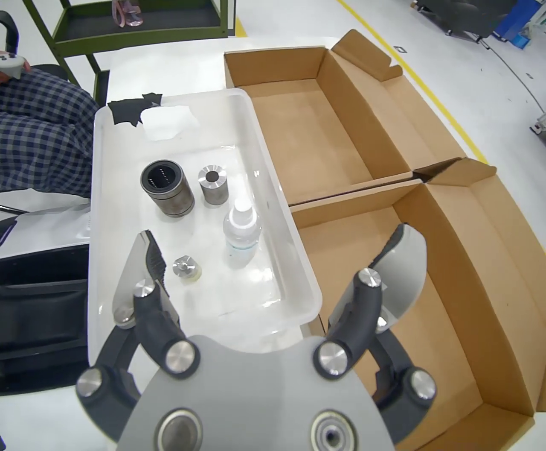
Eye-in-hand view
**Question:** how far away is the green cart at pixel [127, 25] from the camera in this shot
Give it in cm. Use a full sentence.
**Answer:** The z-distance from the camera to the green cart at pixel [127, 25] is 78 cm.

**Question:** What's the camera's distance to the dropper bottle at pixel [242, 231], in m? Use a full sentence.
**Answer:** The dropper bottle at pixel [242, 231] is at a depth of 0.19 m.

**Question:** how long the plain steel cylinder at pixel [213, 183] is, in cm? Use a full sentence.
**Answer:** At its longest, the plain steel cylinder at pixel [213, 183] measures roughly 6 cm.

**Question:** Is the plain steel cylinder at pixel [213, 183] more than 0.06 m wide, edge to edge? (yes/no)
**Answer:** No.

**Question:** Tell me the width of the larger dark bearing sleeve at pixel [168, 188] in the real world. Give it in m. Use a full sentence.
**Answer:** The true width of the larger dark bearing sleeve at pixel [168, 188] is 0.05 m.

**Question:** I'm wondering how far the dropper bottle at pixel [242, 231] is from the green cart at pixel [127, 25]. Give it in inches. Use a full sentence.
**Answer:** Measured in 3D, the distance from the green cart at pixel [127, 25] to the dropper bottle at pixel [242, 231] is 45 in.

